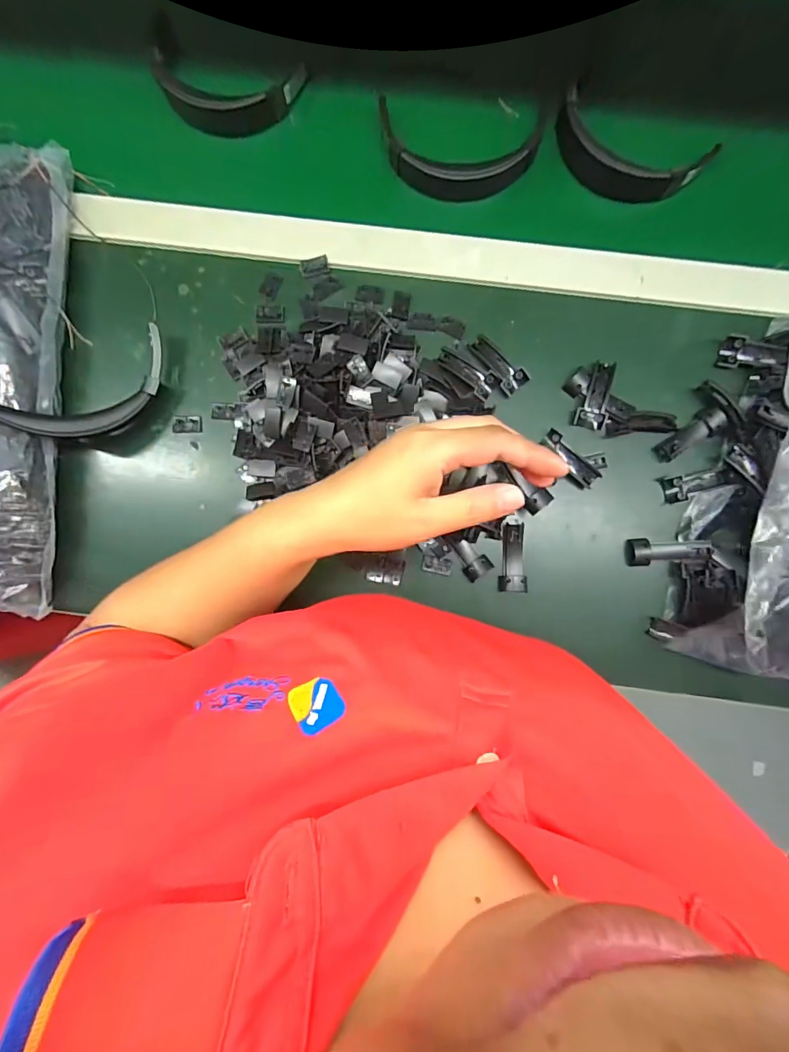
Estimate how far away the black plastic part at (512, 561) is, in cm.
39.6
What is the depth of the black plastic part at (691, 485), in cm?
39.4
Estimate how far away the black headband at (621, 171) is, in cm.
39.8
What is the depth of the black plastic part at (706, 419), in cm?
39.2
